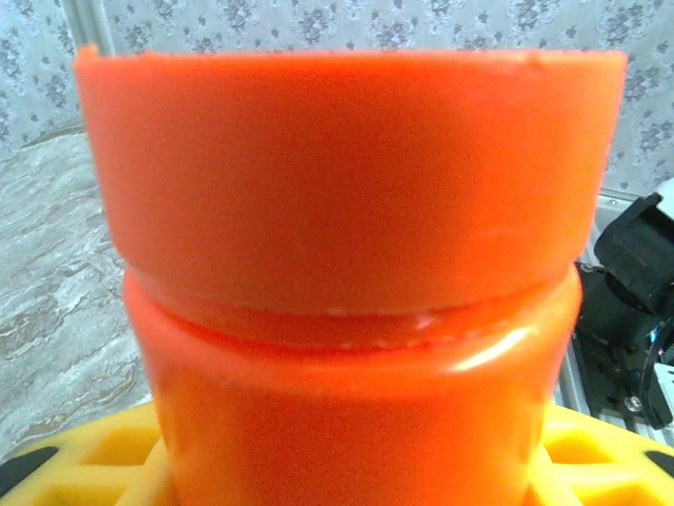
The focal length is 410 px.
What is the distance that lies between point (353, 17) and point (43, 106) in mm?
485

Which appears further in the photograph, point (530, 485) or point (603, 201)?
point (603, 201)

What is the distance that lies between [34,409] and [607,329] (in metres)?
0.507

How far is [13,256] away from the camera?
42.7cm

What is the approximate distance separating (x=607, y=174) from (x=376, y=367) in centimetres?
73.9

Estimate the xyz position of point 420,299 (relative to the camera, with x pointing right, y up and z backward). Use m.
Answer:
(0.008, -0.005, -0.045)

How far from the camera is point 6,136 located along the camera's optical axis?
573 mm

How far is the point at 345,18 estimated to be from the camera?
1.911 feet

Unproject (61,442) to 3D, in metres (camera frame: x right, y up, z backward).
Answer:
(-0.044, -0.029, -0.063)

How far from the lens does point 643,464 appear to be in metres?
0.059

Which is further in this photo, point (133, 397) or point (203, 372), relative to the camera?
point (133, 397)

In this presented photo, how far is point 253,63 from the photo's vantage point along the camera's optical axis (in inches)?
1.43

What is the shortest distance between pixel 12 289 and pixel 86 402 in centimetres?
16.1

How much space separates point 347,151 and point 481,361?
1.09 inches

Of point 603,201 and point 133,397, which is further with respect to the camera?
point 603,201

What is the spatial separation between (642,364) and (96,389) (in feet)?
1.629

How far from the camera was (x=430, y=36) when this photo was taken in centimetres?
57.6

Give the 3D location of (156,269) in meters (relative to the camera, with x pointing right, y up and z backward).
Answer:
(-0.022, -0.002, -0.048)

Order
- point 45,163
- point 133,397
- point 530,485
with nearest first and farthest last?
point 530,485 < point 133,397 < point 45,163

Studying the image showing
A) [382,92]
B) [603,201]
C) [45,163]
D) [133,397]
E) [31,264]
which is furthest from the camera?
[603,201]

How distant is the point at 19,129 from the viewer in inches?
23.18

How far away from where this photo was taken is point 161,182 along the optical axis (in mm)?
43

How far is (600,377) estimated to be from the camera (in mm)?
384
